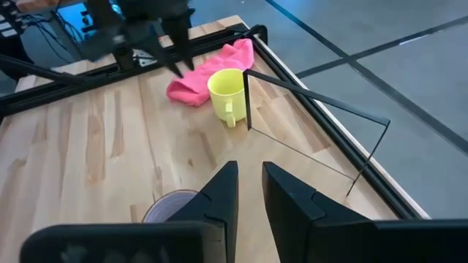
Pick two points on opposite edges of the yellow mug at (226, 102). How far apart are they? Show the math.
Physical size ~ 12.3 cm
Edges: (224, 69), (229, 126)
Size in pixels = sqrt((229 - 224)**2 + (126 - 69)**2) = 57 px
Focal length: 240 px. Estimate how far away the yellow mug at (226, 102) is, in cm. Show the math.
Depth = focal length * physical size / size in pixels = 240 * 12.3 / 57 = 51.8 cm
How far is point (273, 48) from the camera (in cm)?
226.5
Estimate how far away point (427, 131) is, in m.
1.457
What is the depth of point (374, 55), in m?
2.004
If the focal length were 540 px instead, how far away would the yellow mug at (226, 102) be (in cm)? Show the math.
Depth = focal length * physical size / size in pixels = 540 * 12.3 / 57 = 116.5 cm
